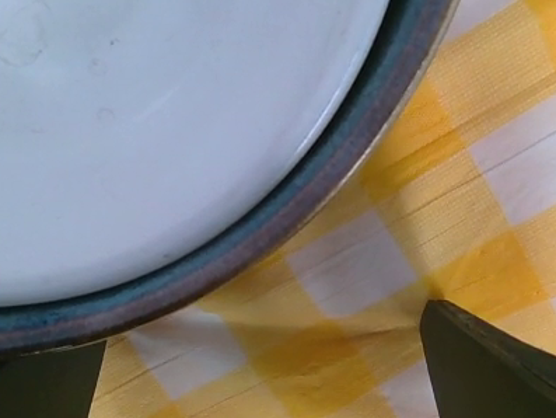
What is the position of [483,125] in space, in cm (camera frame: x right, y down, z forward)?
(5.1, -2.1, 13.9)

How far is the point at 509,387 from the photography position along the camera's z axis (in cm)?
9.5

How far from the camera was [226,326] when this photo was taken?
0.148 metres

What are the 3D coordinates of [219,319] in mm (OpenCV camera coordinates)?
(-16, 30, 147)

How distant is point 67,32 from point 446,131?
3.52 inches

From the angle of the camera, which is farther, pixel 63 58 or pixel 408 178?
pixel 408 178

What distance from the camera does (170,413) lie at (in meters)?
0.153

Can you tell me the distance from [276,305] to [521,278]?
0.067 meters

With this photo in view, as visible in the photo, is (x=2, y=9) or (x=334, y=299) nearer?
(x=2, y=9)

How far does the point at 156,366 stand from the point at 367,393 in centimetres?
6.0

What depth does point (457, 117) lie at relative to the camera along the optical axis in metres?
0.138

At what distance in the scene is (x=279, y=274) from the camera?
5.70 inches

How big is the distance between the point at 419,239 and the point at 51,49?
0.097 metres

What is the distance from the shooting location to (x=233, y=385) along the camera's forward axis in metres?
0.152

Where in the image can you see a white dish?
[102, 79]

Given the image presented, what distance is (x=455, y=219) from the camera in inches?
5.66

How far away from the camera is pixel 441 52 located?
5.24 inches
